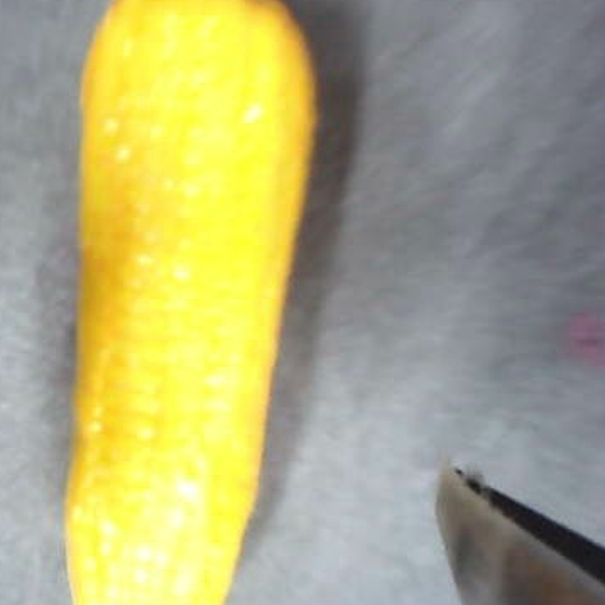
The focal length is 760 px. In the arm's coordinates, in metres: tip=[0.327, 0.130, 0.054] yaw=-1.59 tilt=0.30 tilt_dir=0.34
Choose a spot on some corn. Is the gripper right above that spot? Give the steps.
Corn: pixel (181, 315)
Going straight down, the gripper lands at: (194, 473)
Offset right in the picture ≈ -0.003 m
Offset up in the picture ≈ 0.029 m
Picture right, in the arm's axes = (cos(yaw), sin(yaw)) = (cos(-1.59), sin(-1.59)) = (-0.019, -1.000)
Picture up, in the arm's axes = (-sin(yaw), cos(yaw)) = (1.000, -0.019)
Move = offset right × picture right + offset up × picture up = -0.003 × (-0.019, -1.000) + 0.029 × (1.000, -0.019) = (0.029, 0.002) m
New position = tip + move = (0.327, 0.130) + (0.029, 0.002) = (0.356, 0.132) m
Distance to move = √(0.029² + 0.002²) = 0.029 m
Lined up (within 0.02 m)? 0.029 ≥ 0.02, so no
